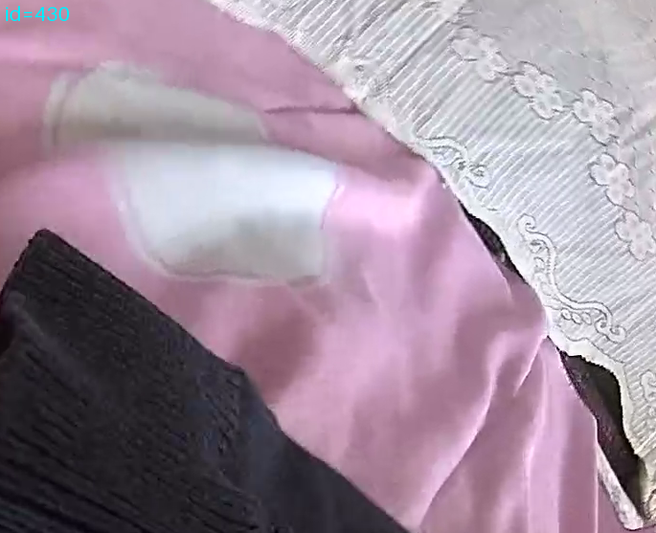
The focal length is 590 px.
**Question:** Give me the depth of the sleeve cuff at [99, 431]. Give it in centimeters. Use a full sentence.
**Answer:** The sleeve cuff at [99, 431] has a depth from the camera of 7.8 cm.

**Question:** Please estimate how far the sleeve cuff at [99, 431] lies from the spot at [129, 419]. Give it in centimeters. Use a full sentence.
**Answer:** The distance separating the sleeve cuff at [99, 431] and the spot at [129, 419] is roughly 0.6 cm.

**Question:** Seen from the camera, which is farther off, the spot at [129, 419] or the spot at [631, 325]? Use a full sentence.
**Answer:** Comparing how far the spot at [129, 419] and the spot at [631, 325] are from the camera, the farther is the spot at [631, 325].

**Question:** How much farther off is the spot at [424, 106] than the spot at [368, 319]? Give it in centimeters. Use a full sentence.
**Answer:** The depth gap between the spot at [368, 319] and the farther spot at [424, 106] is 24.4 cm.

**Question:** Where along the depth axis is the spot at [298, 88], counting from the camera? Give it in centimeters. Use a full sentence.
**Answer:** The distance between the lens and the spot at [298, 88] is 37.1 cm.

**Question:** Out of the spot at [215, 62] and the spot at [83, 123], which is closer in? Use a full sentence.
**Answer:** Of the spot at [215, 62] and the spot at [83, 123], nearest the camera position is the spot at [83, 123].

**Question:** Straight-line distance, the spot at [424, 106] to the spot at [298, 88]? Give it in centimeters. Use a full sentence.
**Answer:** As the crow flies, the spot at [424, 106] to the spot at [298, 88] is 16.2 cm.

